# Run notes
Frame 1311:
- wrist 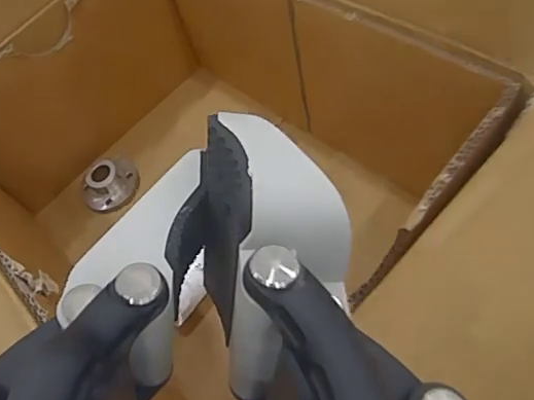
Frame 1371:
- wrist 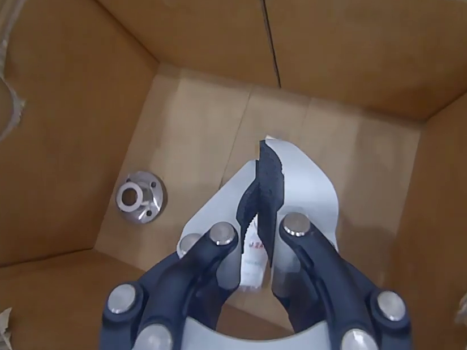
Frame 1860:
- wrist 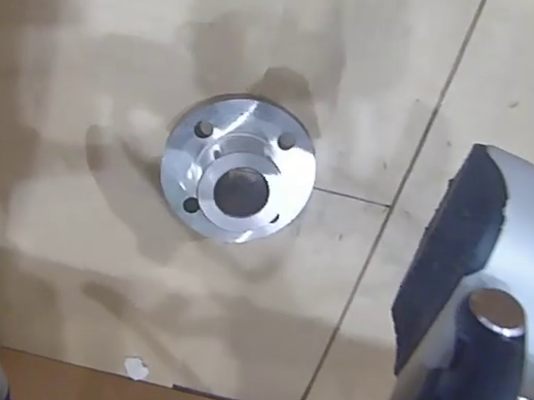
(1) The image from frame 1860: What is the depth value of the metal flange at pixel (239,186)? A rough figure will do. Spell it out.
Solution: one hundred seventy-nine millimetres
